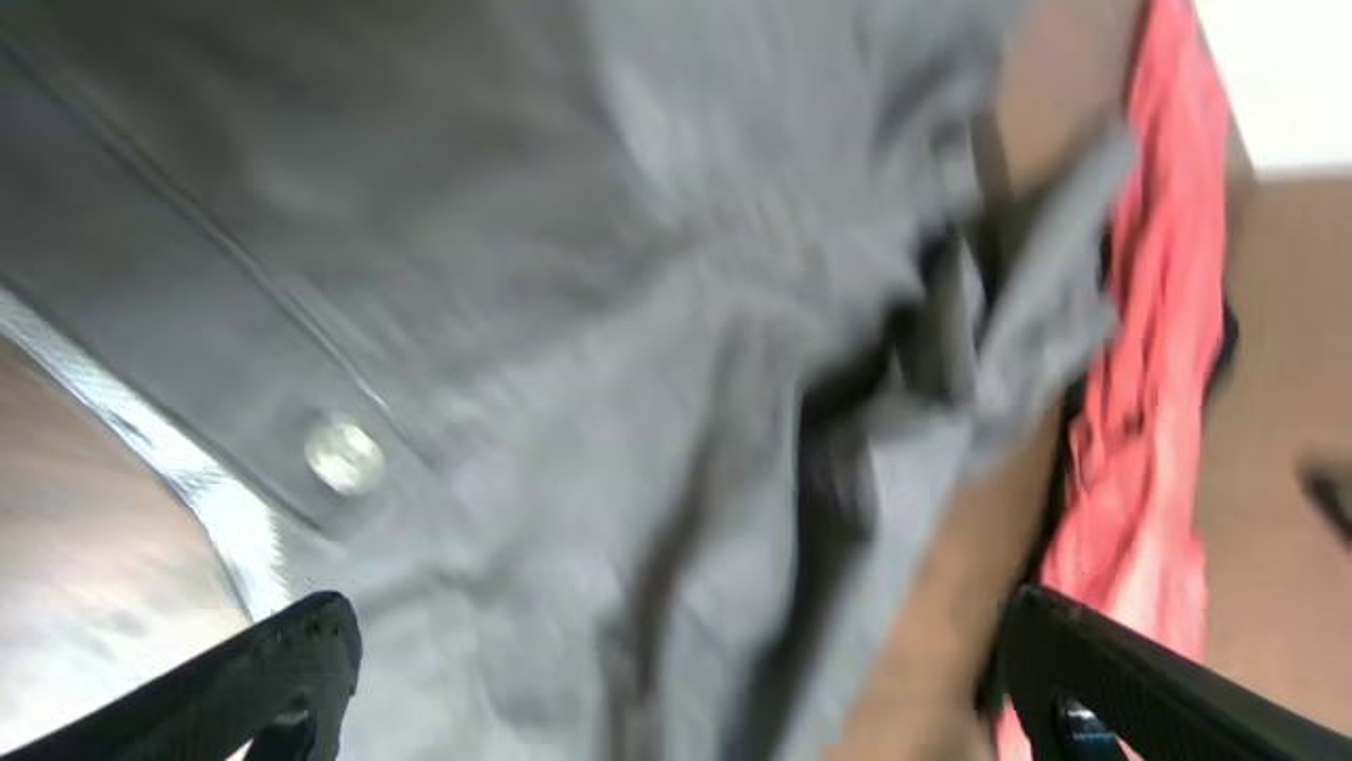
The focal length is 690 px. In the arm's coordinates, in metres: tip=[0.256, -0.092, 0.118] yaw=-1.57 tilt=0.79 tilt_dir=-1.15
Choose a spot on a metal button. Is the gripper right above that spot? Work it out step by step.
Metal button: pixel (343, 453)
Where the gripper would land: (359, 441)
Offset right in the image ≈ -0.005 m
Offset up in the image ≈ -0.002 m
Image right, in the arm's axes = (cos(yaw), sin(yaw)) = (cos(-1.57), sin(-1.57)) = (0.001, -1.000)
Image up, in the arm's axes = (-sin(yaw), cos(yaw)) = (1.000, 0.001)
Move = offset right × image right + offset up × image up = -0.005 × (0.001, -1.000) + (-0.002) × (1.000, 0.001) = (-0.002, 0.005) m
Goal = tip + move = (0.256, -0.092) + (-0.002, 0.005) = (0.254, -0.087) m
Length of the move = √((-0.002)² + 0.005²) = 0.005 m
Lined up (within 0.02 m)? 0.005 < 0.02, so yes
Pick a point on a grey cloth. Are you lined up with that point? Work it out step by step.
Grey cloth: pixel (636, 318)
Where the gripper would land: (359, 441)
Offset right in the image ≈ 0.098 m
Offset up in the image ≈ 0.031 m
Image right, in the arm's axes = (cos(yaw), sin(yaw)) = (cos(-1.57), sin(-1.57)) = (0.001, -1.000)
Image up, in the arm's axes = (-sin(yaw), cos(yaw)) = (1.000, 0.001)
Move = offset right × image right + offset up × image up = 0.098 × (0.001, -1.000) + 0.031 × (1.000, 0.001) = (0.031, -0.098) m
Goal = tip + move = (0.256, -0.092) + (0.031, -0.098) = (0.287, -0.190) m
Length of the move = √(0.031² + (-0.098)²) = 0.103 m
Lined up (within 0.02 m)? 0.103 ≥ 0.02, so no
